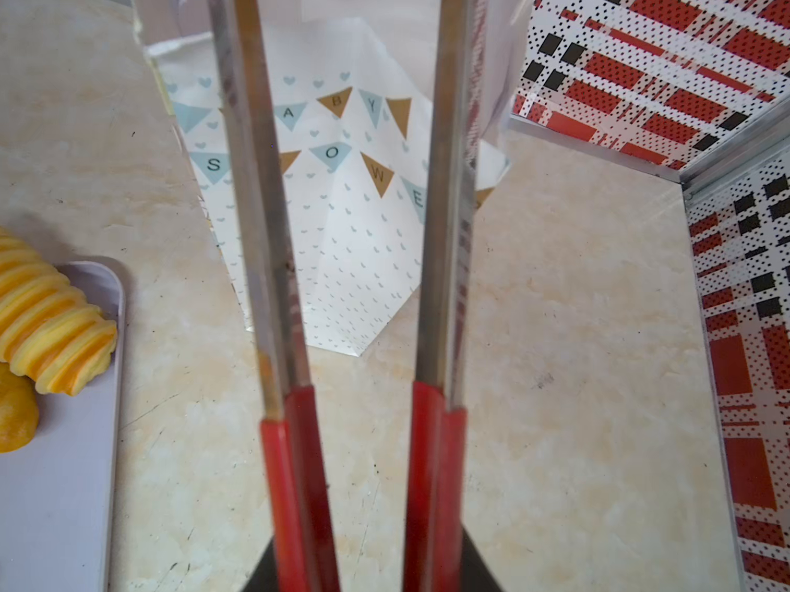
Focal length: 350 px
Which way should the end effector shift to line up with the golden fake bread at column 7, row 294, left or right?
Left!
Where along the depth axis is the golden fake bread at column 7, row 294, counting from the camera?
I'd say 0.254 meters.
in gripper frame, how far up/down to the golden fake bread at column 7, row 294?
The gripper should go 0.025 meters down.
